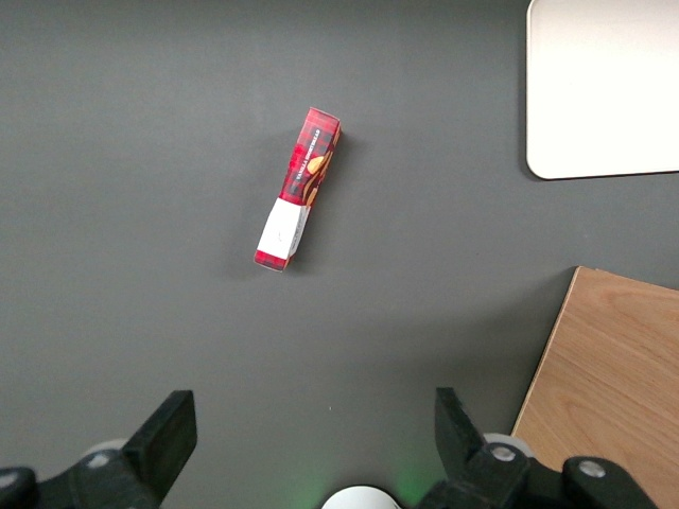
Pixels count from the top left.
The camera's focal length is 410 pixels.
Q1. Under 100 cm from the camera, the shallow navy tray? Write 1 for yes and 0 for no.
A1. This photo doesn't show any shallow navy tray.

Q2. Report the depth value at the point at (145, 100). Measure in centimeters.
A2. around 60.5 cm

Q3. Report the depth value at the red cookie box. Measure in centimeters.
A3. around 51.9 cm

Q4. Can you tell how far the point at (435, 176) is from the camera? Measure in centimeters.
A4. around 62.2 cm

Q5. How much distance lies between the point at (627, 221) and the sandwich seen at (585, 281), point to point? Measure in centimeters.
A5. This photo doesn't show any sandwich.

